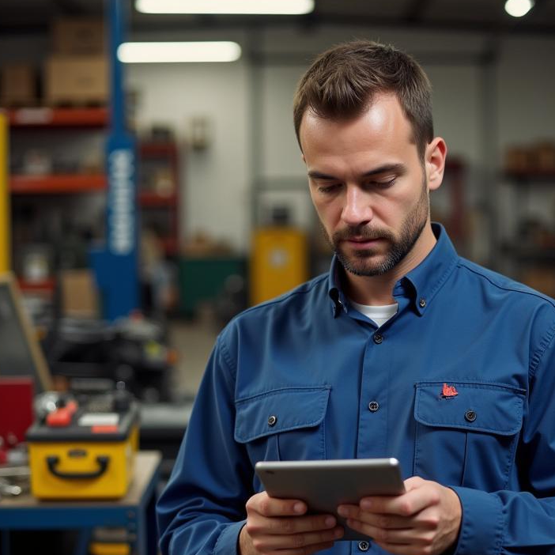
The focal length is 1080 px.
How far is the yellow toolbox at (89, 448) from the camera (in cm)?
264.6
